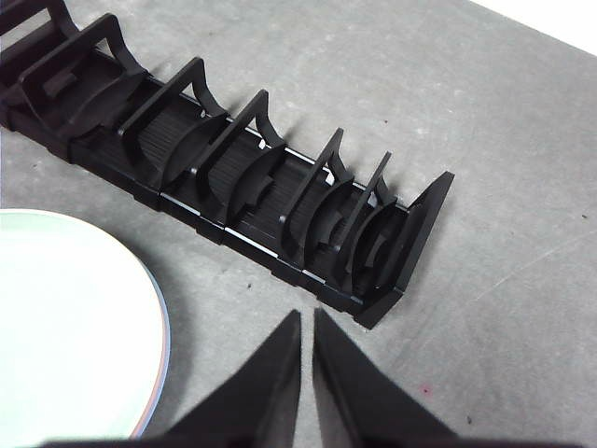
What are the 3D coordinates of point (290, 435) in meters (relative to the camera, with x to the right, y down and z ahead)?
(-0.004, 0.050, 0.099)

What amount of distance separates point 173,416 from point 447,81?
45.9 centimetres

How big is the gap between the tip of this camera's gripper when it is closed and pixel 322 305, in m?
0.224

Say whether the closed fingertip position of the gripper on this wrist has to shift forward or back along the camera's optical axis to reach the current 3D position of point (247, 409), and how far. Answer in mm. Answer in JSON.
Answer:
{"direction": "back", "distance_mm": 50}

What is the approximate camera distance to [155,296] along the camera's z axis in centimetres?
29.9

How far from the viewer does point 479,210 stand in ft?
1.376

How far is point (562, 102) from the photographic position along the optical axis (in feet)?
1.724

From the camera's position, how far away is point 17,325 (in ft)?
0.957

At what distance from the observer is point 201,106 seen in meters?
0.410

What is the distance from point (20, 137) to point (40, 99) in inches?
2.64

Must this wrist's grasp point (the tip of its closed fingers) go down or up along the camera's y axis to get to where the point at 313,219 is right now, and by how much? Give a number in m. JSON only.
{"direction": "up", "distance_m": 0.032}

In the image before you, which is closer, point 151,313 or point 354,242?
point 151,313

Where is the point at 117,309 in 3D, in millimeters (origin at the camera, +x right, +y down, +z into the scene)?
(-137, 63, 306)

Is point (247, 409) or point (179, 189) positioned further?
point (179, 189)

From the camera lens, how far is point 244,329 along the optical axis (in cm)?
32.4

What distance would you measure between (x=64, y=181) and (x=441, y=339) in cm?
34.4

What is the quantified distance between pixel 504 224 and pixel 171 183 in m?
0.316

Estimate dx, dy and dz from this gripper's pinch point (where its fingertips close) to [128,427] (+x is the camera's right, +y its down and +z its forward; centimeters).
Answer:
(-11.1, 9.7, 13.8)

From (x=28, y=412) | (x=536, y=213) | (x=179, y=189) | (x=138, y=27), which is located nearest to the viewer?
(x=28, y=412)

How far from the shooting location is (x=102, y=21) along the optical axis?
358 millimetres

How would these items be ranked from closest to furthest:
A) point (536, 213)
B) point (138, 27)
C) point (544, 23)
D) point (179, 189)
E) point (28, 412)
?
point (28, 412) → point (179, 189) → point (536, 213) → point (138, 27) → point (544, 23)

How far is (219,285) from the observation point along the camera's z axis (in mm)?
339

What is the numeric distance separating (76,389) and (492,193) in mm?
401

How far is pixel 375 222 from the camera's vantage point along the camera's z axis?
14.34 inches

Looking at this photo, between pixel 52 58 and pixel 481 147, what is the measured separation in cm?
41.6

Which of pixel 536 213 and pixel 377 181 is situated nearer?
pixel 377 181

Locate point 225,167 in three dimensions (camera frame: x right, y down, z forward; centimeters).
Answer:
(-7.3, -5.0, 37.9)
